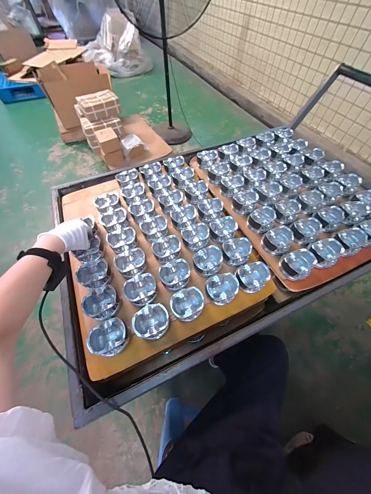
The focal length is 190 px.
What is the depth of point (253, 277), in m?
0.483
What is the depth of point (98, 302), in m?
0.454
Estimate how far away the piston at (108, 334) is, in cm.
43.2
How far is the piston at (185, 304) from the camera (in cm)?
47.2
